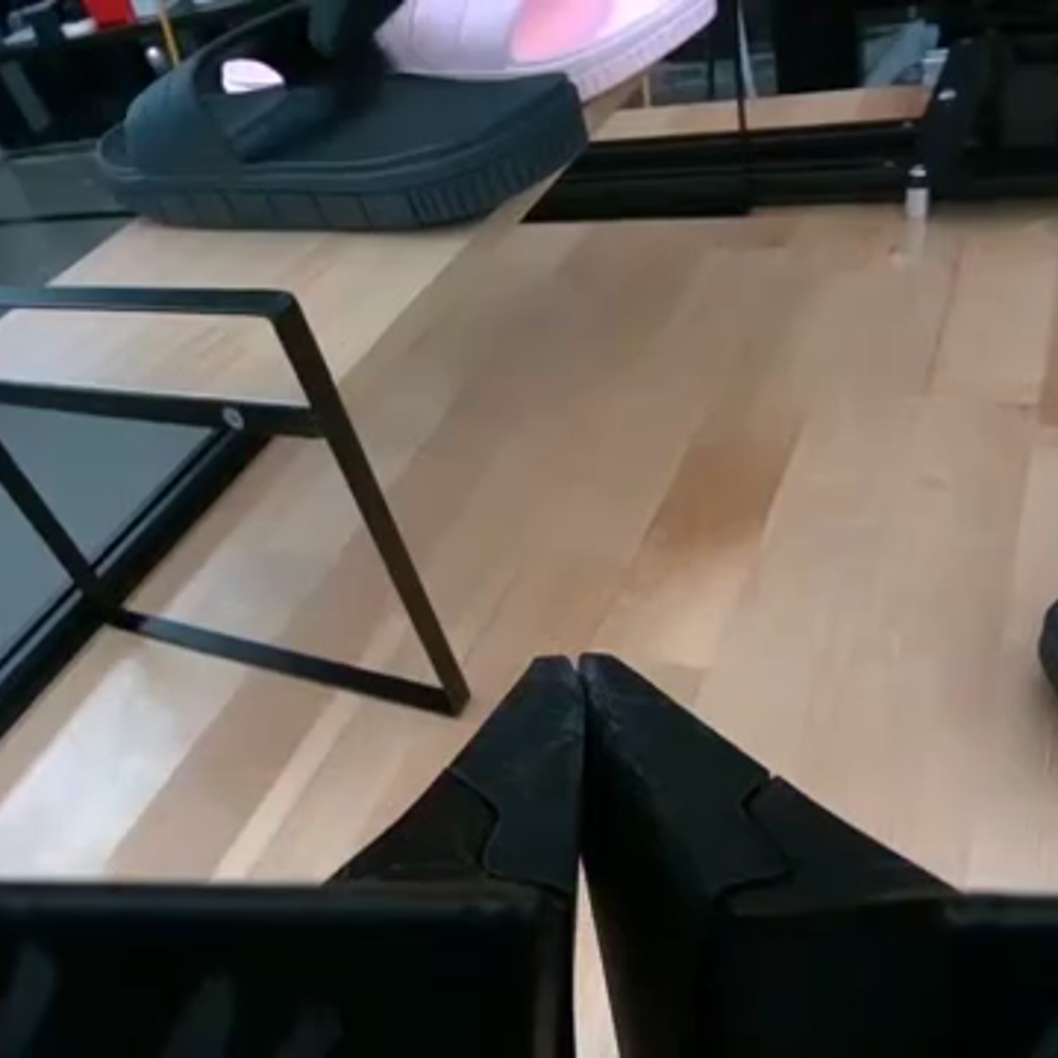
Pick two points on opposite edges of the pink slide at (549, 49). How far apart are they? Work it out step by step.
Actual size: about 11.8 cm
Endpoints: (383, 49), (674, 49)
Apparent size = 674 - 383 = 291 px
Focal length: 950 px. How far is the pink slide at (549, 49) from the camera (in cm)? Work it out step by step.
Depth = focal length * actual size / apparent size = 950 * 11.8 / 291 = 38.5 cm
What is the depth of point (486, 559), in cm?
42.6
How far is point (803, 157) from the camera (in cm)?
59.7
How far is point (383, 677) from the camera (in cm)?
38.5
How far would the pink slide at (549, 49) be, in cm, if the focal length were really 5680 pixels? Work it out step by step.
Depth = focal length * actual size / apparent size = 5680 * 11.8 / 291 = 230.3 cm
